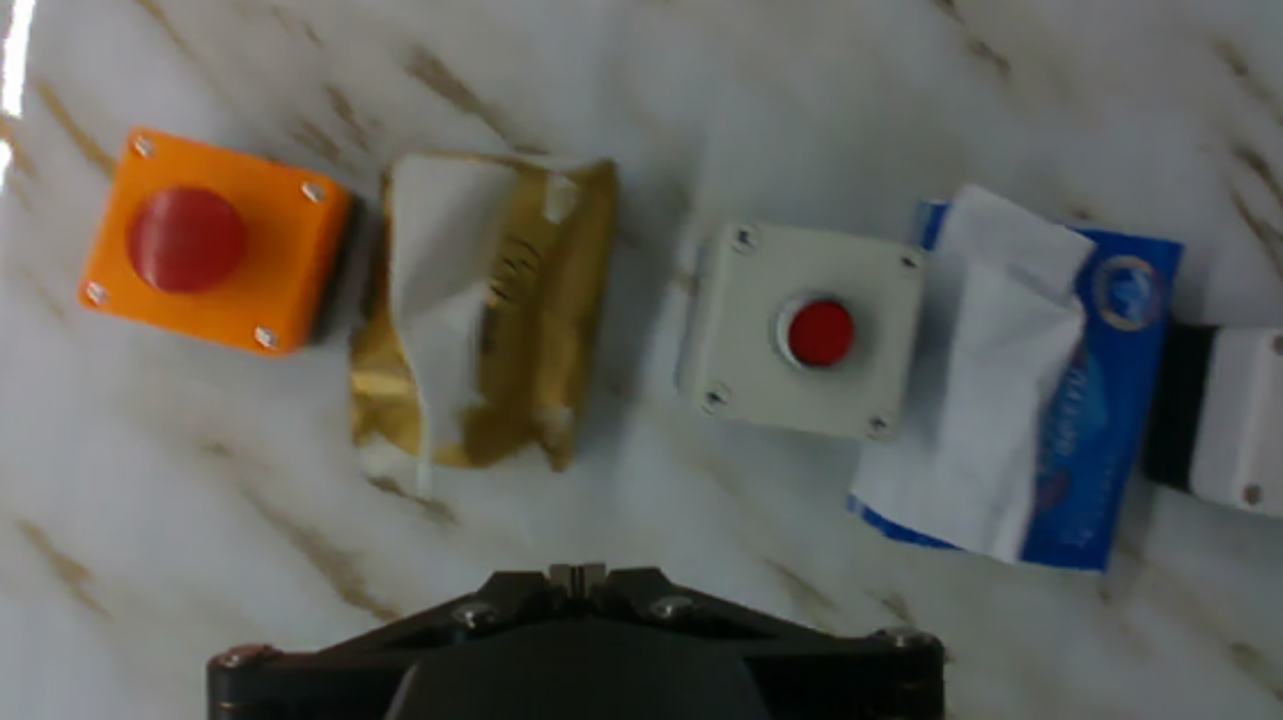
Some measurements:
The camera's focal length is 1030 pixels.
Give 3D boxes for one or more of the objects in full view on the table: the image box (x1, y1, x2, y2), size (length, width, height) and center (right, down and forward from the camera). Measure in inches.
- orange push button box: [78, 128, 351, 355], [3.3, 2.7, 3.5], [-6.3, -1.7, 15.6] in
- gold tissue packet: [351, 154, 617, 470], [4.7, 3.6, 3.8], [-2.4, -0.8, 15.8] in

